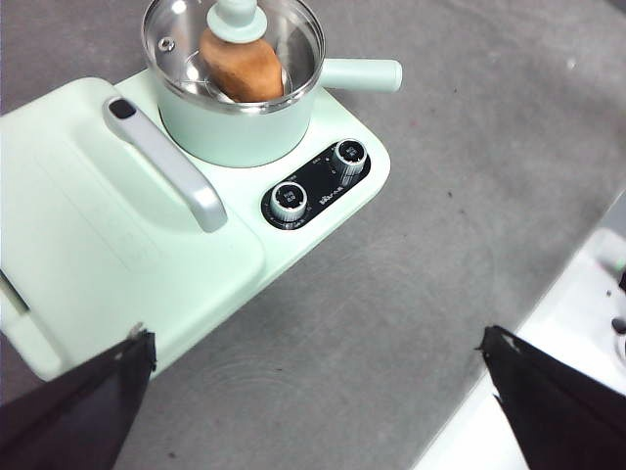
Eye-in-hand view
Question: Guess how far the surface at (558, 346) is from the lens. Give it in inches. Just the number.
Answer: 18.7

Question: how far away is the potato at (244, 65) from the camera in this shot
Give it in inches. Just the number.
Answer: 15.2

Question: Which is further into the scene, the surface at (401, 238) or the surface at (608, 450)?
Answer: surface at (401, 238)

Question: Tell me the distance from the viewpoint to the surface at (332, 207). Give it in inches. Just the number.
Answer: 17.2

